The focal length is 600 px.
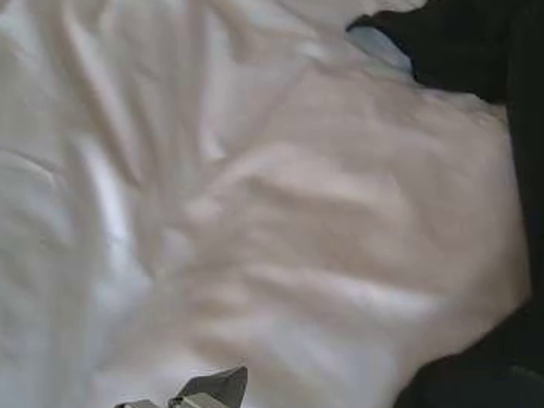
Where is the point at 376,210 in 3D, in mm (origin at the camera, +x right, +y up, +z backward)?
(56, -3, -314)

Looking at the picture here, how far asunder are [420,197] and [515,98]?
0.149 m

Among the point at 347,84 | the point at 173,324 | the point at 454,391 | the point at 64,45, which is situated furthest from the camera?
the point at 347,84

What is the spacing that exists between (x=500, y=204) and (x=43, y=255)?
9.41 inches

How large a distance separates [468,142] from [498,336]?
0.157 metres

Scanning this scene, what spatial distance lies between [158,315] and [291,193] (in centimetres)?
9.9

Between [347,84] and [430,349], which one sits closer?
[430,349]

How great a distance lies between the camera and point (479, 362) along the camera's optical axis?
24.1 cm

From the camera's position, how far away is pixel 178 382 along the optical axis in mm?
236

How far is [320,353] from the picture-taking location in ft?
0.809

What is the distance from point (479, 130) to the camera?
39.4 centimetres

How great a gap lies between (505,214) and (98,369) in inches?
8.91

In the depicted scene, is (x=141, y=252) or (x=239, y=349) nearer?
(x=239, y=349)

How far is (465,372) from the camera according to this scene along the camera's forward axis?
0.235m

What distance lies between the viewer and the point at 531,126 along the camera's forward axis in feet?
1.313

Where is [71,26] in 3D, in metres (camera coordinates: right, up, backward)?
(-0.118, 0.105, -0.381)

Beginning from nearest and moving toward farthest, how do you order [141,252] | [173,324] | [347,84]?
[173,324]
[141,252]
[347,84]

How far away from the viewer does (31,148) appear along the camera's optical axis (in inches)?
11.11

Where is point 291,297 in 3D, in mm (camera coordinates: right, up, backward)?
(9, -42, -270)

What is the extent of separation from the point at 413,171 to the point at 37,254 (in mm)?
200

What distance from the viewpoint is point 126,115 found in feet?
1.089

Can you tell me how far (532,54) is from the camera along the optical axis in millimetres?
487

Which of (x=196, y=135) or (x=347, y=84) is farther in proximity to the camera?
(x=347, y=84)
